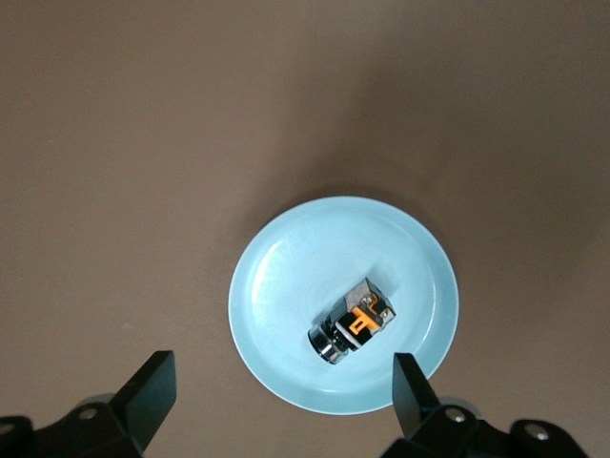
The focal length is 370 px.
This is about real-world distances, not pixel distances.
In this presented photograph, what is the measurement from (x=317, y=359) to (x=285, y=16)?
0.275 metres

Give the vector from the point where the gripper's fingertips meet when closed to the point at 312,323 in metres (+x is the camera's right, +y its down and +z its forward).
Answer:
(0.014, 0.014, 0.148)

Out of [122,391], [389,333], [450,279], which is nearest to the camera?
[122,391]

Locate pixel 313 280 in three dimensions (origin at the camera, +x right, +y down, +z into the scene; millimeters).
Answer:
(4, 39, 306)

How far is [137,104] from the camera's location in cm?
28.8

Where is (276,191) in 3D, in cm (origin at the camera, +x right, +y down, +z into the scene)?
(-2.5, -3.4, 29.9)

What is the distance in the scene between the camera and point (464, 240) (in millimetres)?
303

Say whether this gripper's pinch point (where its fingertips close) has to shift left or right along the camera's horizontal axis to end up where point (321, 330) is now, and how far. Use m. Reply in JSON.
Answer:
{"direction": "right", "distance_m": 0.021}

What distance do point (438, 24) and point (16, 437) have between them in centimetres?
32.5

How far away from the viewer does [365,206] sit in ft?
0.939

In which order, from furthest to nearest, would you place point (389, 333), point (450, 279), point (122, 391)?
point (389, 333) → point (450, 279) → point (122, 391)

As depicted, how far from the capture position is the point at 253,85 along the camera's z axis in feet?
0.932

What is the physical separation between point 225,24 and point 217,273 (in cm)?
19.5

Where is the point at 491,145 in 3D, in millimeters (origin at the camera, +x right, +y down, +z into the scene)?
(144, -69, 289)

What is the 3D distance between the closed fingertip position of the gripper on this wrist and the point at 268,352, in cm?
15.7

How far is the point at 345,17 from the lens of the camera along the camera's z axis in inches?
10.80

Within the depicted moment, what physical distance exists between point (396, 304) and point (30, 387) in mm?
336

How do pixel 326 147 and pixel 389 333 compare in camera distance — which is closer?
pixel 326 147

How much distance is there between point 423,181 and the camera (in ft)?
0.969

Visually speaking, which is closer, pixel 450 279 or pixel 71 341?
pixel 450 279

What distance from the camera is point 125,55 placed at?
11.07 inches

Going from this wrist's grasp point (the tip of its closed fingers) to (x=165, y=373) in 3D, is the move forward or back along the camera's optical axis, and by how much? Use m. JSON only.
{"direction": "back", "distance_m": 0.024}

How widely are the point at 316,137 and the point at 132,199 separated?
0.158 metres

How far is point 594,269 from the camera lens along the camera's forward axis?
0.305 meters

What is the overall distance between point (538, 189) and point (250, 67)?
24.8 cm

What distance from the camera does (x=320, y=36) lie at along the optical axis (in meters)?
0.277

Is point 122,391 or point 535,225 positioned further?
point 535,225
